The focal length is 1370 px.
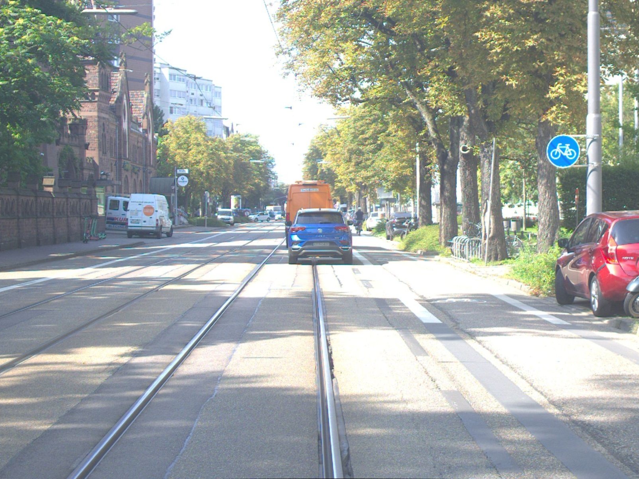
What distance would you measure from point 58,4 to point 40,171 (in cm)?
662

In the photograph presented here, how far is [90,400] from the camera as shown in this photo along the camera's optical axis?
422 inches

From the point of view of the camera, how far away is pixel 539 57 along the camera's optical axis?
27.2m

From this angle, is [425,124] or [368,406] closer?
[368,406]

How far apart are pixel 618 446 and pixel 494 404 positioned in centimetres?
159

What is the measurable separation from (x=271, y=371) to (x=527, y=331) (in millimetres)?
5526

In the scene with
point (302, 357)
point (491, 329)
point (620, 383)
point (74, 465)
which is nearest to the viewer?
point (74, 465)

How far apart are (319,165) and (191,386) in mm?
42559

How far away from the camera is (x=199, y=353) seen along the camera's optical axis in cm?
1446

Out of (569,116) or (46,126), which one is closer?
(569,116)

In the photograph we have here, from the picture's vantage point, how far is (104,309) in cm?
2020

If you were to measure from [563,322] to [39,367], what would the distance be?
803cm

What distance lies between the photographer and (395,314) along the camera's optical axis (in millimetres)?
19136

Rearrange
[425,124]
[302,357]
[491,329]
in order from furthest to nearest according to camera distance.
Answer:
[425,124] > [491,329] > [302,357]

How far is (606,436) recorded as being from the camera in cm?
929

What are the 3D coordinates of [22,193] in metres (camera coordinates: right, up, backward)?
(-10.83, 1.66, -49.98)

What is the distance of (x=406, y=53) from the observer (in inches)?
1980

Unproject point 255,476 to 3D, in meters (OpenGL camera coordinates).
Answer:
(-0.36, -1.33, -7.70)

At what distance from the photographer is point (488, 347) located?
15.1 meters

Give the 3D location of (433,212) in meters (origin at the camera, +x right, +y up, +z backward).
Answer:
(5.05, 1.21, -60.69)

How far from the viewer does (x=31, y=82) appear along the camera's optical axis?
155ft

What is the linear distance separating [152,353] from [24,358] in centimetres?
129

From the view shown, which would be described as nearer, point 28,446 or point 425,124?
point 28,446
